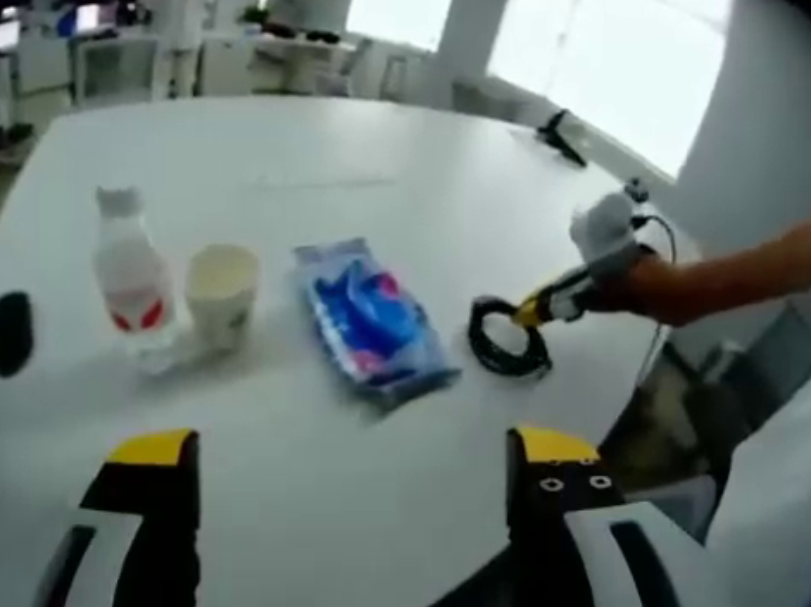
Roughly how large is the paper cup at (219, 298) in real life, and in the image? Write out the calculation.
Real size ≈ 9.4 cm
Opposite edges: (212, 348), (227, 245)
Apparent size = √((227 − 212)² + (348 − 245)²) = 104 px
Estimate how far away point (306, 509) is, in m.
0.232
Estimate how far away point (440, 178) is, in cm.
77.6
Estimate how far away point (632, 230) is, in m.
0.294
